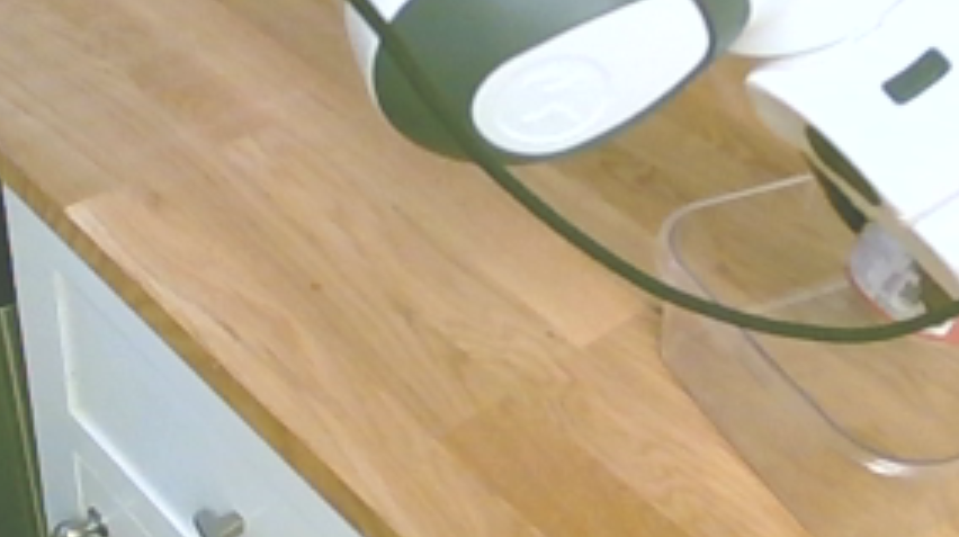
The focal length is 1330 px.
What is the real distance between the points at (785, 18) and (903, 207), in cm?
6.8
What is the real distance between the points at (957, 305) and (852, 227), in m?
0.063
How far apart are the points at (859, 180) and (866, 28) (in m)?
0.048
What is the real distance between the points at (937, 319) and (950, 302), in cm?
1.6
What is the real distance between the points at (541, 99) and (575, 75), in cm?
1.3
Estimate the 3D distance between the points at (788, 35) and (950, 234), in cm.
8.1
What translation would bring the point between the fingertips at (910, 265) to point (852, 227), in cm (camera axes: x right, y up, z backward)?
-2.3, 1.6, -0.9
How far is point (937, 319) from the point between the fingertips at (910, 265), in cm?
3.8
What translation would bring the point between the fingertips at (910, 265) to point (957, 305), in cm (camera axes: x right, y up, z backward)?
0.7, -1.5, 3.6
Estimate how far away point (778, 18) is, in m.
0.401
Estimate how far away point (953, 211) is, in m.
0.416
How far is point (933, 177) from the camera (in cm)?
39.9
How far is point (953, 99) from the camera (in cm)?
40.3
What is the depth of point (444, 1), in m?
0.364
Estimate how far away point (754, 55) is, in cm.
41.7
